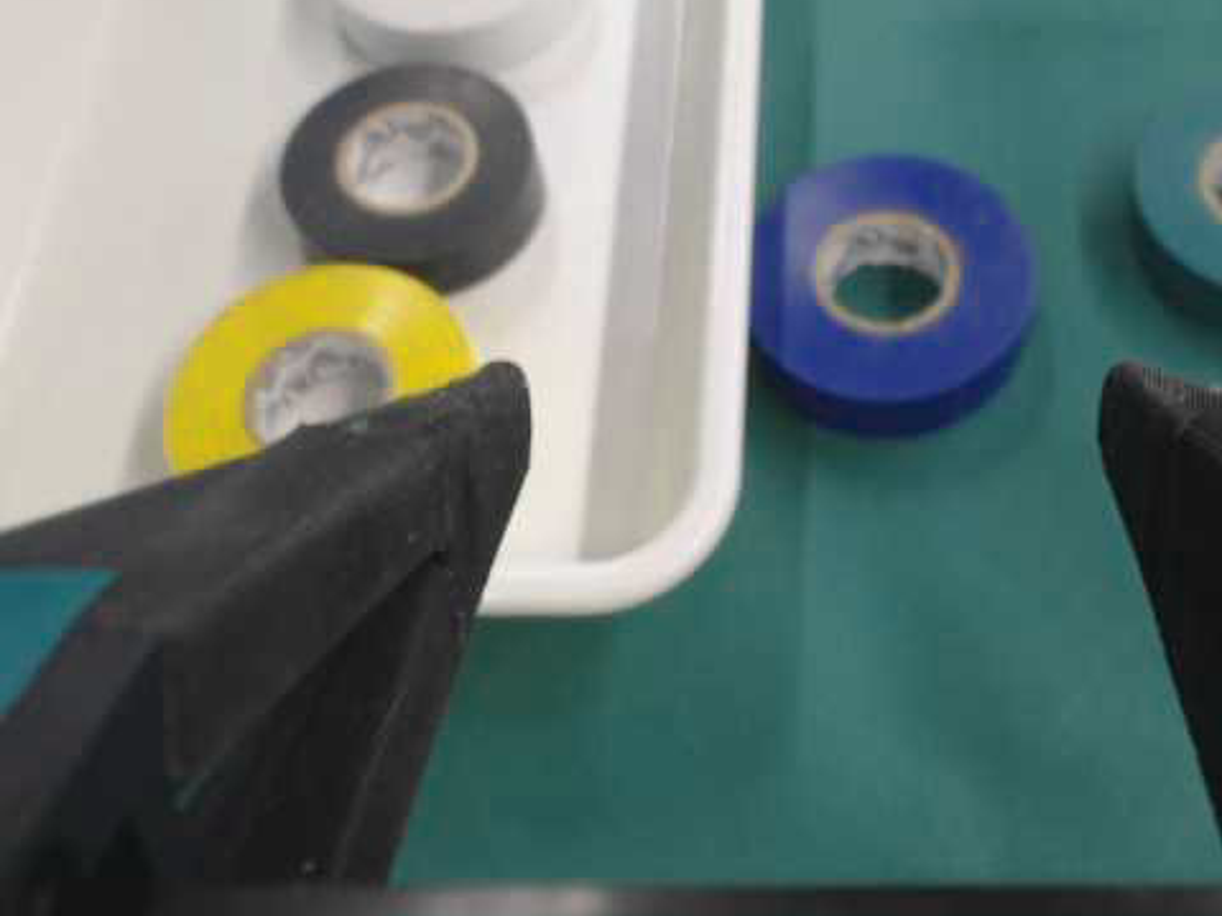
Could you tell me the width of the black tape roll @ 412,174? 6.8 centimetres
